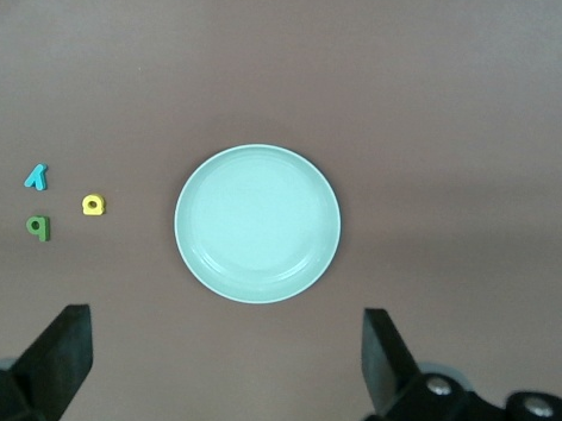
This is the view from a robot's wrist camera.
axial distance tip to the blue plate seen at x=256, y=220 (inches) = 15.8
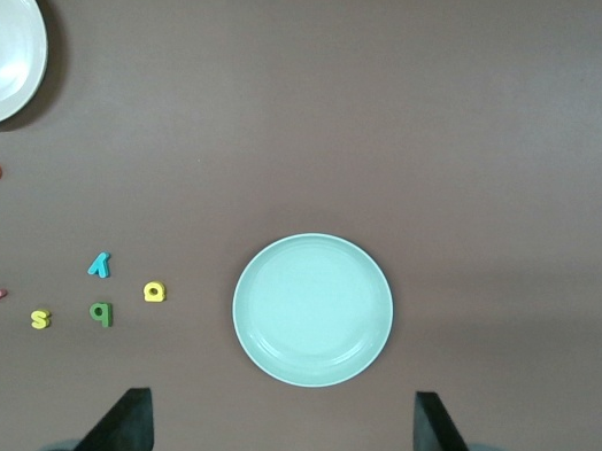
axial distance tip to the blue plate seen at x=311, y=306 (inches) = 15.8
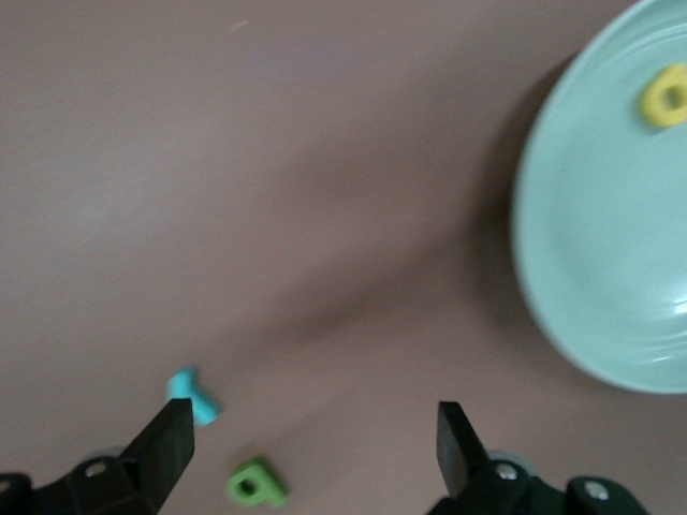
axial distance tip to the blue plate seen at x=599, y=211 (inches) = 2.2
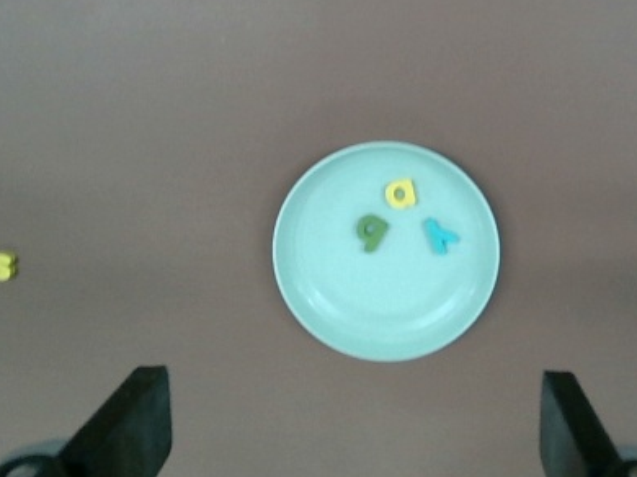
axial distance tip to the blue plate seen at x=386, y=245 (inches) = 15.9
